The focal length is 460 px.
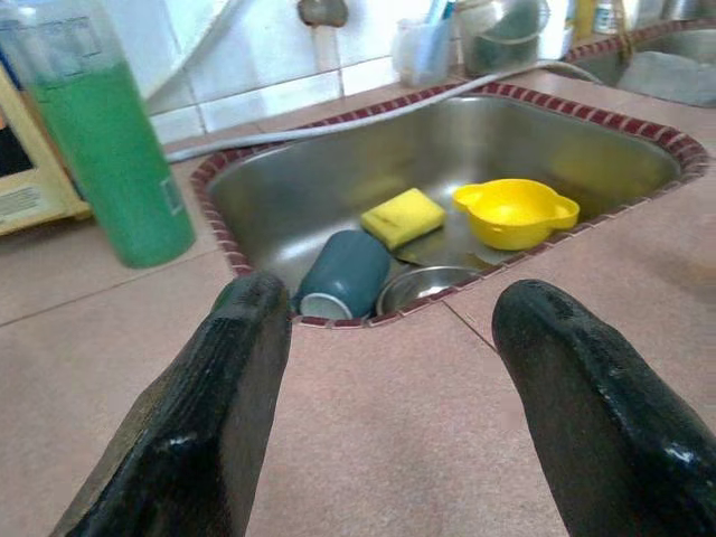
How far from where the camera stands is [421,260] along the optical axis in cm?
55.1

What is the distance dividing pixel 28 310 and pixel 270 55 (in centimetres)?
38.1

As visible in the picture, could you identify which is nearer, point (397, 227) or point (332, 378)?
point (332, 378)

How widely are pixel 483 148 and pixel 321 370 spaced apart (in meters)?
0.466

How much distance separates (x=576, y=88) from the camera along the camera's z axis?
0.528 metres

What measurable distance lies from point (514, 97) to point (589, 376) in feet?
1.816

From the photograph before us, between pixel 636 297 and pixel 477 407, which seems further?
pixel 636 297

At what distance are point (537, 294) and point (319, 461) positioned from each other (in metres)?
0.138

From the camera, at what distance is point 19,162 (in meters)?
0.321

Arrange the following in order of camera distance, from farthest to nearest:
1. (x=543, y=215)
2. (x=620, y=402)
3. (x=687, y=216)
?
(x=543, y=215) → (x=687, y=216) → (x=620, y=402)

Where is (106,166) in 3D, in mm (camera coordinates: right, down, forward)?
(-161, -63, 280)

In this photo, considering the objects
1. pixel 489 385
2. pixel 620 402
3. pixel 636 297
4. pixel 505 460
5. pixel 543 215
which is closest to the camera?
pixel 620 402

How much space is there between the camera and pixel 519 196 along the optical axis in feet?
1.785

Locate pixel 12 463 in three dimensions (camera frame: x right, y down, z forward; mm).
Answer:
(-164, 92, 209)

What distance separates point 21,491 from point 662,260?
35.5 centimetres

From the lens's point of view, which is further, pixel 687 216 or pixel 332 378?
pixel 687 216

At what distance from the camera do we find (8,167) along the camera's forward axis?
12.61 inches

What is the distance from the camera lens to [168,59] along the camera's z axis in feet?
1.582

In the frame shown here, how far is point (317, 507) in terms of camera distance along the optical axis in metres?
0.177

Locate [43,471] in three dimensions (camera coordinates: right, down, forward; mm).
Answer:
(-147, 94, 204)

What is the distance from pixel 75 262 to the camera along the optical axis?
13.44 inches

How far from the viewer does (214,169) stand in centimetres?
46.8

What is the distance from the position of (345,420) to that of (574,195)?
1.401 feet
